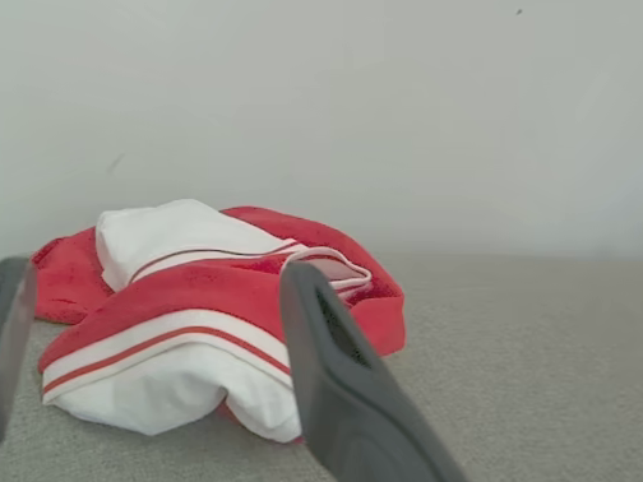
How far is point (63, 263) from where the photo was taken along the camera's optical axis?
34.7 cm

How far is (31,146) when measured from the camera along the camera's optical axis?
0.470 m

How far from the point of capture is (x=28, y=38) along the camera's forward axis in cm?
42.8

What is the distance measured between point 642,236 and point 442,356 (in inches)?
27.30

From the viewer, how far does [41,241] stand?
20.40 inches

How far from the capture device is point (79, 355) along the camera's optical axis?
26.4 centimetres

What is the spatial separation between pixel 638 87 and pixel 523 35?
0.669 ft

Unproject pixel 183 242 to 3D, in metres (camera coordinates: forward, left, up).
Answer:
(0.333, 0.076, -0.001)

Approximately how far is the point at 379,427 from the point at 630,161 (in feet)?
2.860

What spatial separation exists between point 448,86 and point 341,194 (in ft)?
0.481

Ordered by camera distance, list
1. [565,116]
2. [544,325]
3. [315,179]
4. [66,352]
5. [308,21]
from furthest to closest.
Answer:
[565,116] → [315,179] → [308,21] → [544,325] → [66,352]

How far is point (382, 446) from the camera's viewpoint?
0.245 ft

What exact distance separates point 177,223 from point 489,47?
421 millimetres

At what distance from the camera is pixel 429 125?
26.33 inches

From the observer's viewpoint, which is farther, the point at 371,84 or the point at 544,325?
the point at 371,84

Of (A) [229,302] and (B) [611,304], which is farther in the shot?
(B) [611,304]

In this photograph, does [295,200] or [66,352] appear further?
[295,200]

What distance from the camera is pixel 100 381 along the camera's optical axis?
25.7 centimetres

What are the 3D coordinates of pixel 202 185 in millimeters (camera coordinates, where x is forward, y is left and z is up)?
(574, 113, 53)

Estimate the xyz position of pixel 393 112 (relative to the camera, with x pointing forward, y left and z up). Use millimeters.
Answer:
(637, -65, 125)

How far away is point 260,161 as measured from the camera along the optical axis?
592mm

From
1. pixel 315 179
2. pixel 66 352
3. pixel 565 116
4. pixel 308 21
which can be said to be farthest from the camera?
pixel 565 116

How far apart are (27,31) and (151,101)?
0.382 feet
